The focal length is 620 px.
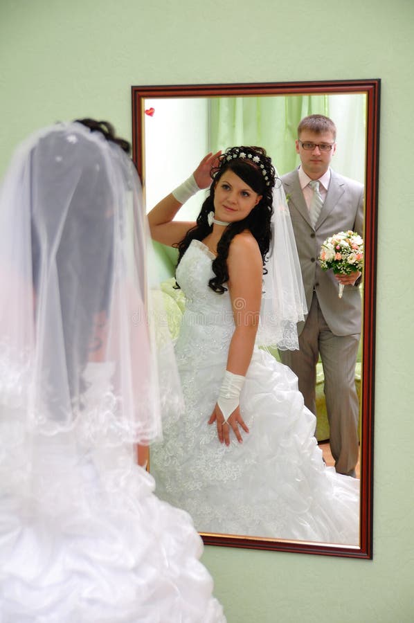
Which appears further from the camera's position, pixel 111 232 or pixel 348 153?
pixel 348 153

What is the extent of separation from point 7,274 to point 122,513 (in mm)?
566

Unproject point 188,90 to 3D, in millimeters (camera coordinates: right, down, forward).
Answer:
(-57, -693, 1947)

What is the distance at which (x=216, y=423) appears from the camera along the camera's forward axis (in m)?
2.03

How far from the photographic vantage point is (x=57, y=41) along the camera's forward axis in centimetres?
204

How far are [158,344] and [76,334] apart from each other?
407 mm

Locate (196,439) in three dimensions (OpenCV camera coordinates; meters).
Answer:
(-0.03, 0.42, 2.05)

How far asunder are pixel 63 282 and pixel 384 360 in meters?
1.11

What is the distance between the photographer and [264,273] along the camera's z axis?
1951mm

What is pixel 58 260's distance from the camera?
1.30 m

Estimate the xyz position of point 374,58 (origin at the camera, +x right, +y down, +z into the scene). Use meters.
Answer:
(0.50, -0.76, 1.87)

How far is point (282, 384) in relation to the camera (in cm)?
199

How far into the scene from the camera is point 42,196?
1.29 m

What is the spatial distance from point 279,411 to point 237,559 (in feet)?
1.79

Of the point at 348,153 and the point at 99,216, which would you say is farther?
the point at 348,153

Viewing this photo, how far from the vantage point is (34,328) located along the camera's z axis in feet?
4.34

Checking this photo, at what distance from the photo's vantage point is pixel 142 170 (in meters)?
2.01

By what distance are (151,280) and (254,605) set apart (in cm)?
124

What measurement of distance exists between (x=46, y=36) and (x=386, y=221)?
1.26 m

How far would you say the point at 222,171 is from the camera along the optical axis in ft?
6.39

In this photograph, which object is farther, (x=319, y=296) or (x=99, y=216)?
(x=319, y=296)
